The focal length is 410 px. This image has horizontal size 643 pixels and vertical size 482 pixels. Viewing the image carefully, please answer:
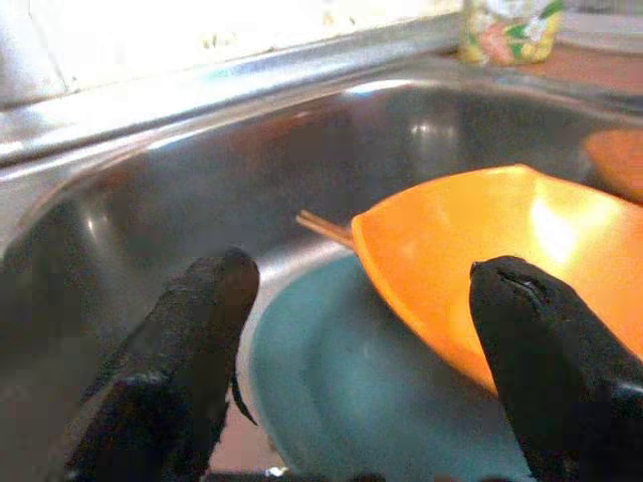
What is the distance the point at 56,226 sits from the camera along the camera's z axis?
9.51 inches

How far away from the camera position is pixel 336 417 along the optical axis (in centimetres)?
19.3

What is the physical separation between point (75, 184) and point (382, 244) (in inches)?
7.98

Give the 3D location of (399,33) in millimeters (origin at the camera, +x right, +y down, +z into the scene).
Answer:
(78, -219, 417)

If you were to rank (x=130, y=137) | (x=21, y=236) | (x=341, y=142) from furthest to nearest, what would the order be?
(x=341, y=142) → (x=130, y=137) → (x=21, y=236)

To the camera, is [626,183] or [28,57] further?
[28,57]

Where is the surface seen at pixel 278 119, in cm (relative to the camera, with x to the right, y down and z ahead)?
(-3.7, -10.0, 32.8)

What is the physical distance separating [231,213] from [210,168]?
4.1 centimetres

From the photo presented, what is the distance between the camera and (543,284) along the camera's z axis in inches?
3.12

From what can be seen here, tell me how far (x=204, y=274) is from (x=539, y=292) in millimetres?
66

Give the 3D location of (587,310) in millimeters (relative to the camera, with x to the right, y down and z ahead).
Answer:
(47, 12, 72)

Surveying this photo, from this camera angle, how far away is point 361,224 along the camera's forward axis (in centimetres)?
20.3

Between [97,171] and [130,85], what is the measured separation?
109 millimetres

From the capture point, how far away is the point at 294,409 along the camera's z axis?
189 millimetres

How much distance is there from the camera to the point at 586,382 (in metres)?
0.061

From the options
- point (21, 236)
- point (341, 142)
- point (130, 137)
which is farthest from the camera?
point (341, 142)

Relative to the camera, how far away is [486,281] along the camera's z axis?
0.302 feet

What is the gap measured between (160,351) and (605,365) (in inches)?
2.67

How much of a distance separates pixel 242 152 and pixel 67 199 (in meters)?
0.127

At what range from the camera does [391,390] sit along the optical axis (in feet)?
0.672

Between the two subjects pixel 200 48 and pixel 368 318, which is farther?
pixel 200 48

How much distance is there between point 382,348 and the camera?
22.3 cm

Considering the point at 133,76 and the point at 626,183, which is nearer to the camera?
the point at 626,183
